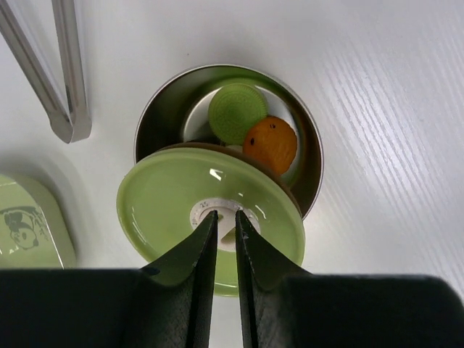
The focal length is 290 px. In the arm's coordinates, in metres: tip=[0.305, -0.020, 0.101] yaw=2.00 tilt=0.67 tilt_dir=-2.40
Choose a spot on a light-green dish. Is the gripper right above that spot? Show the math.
Light-green dish: at (172, 188)
Spot straight below the gripper: (228, 209)
Gap right in the picture ≈ -0.033 m
Gap up in the picture ≈ 0.010 m
Picture right, in the arm's axes = (cos(yaw), sin(yaw)) = (cos(2.00), sin(2.00)) = (-0.416, 0.909)
Picture up, in the arm's axes = (-sin(yaw), cos(yaw)) = (-0.909, -0.416)
Move = gap right × picture right + gap up × picture up = -0.033 × (-0.416, 0.909) + 0.010 × (-0.909, -0.416) = (0.005, -0.034) m
Target = tip + move = (0.305, -0.020) + (0.005, -0.034) = (0.310, -0.054) m
Length of the move = √(0.005² + (-0.034)²) = 0.034 m
Lined up (within 0.02 m)? 0.034 ≥ 0.02, so no
